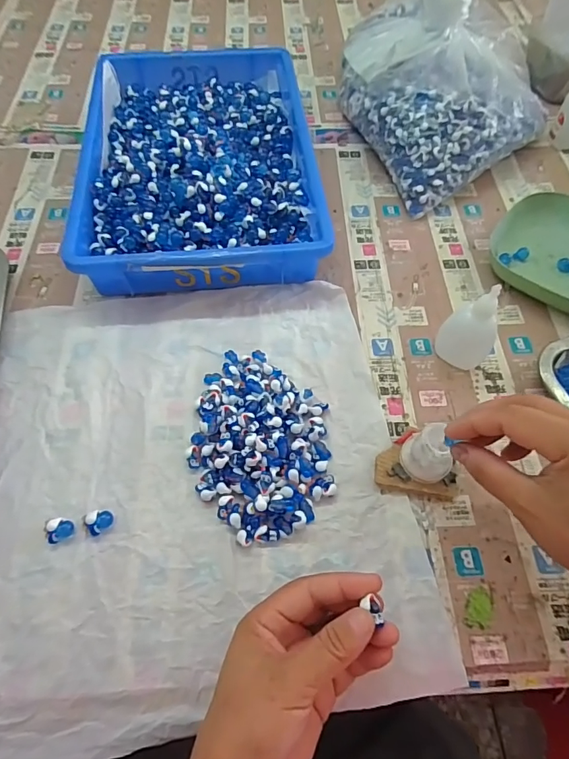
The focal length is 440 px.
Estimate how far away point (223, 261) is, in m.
0.476
